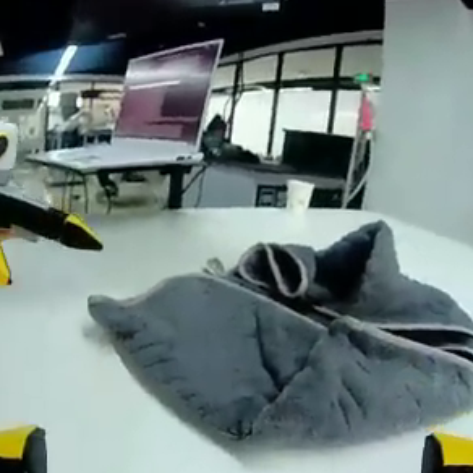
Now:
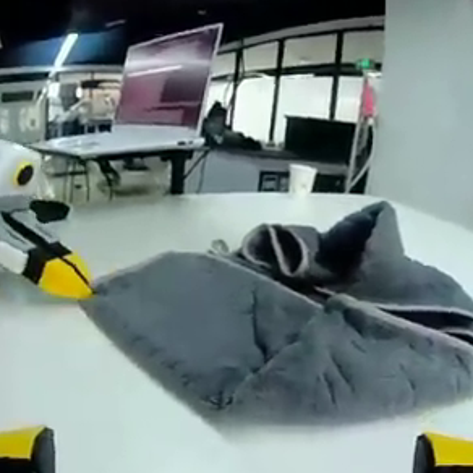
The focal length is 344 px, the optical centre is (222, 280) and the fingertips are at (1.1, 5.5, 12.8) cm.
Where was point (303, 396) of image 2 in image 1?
[319, 422]
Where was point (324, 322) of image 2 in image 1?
[330, 344]
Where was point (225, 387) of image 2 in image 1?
[244, 418]
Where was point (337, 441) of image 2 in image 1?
[347, 463]
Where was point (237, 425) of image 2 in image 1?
[252, 451]
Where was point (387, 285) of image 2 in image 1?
[387, 305]
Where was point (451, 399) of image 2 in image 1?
[453, 413]
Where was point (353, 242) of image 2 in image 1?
[351, 263]
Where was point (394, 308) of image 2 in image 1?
[395, 328]
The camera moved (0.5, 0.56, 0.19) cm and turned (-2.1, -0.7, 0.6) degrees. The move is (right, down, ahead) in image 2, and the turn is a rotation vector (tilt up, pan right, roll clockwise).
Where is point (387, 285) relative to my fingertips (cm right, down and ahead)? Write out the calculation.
Same point in image 1: (387, 305)
Lens distortion: too large to triangulate
Estimated depth ≈ 27.3 cm
Right of the camera ≈ 14.3 cm
Down from the camera ≈ 0.5 cm
Offset = (right, down, depth) - fingertips = (14.3, 0.5, 27.3) - (1.1, 5.5, 12.8) = (13.2, -5.0, 14.5) cm
Between the fingers? no
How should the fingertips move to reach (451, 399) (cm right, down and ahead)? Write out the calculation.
Same point in image 1: (453, 413)
Lens distortion: too large to triangulate
Estimated depth ≈ 20.9 cm
Right of the camera ≈ 17.5 cm
Down from the camera ≈ 9.1 cm
Offset = (right, down, depth) - fingertips = (17.5, 9.1, 20.9) - (1.1, 5.5, 12.8) = (16.4, 3.6, 8.1) cm
Between the fingers? no
